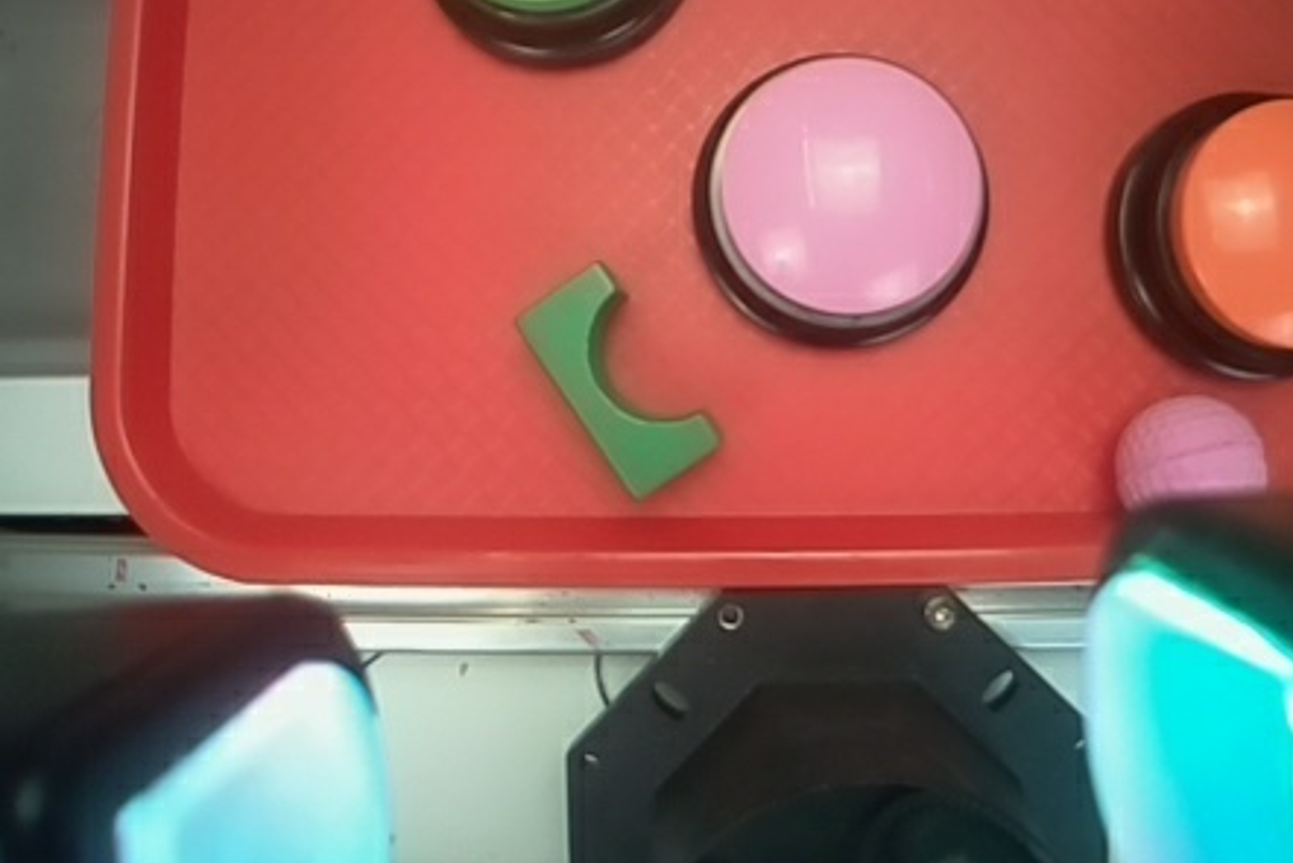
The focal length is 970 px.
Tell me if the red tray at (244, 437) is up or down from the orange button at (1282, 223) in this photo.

down

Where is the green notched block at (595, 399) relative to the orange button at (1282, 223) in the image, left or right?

left

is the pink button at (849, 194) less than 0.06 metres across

nope

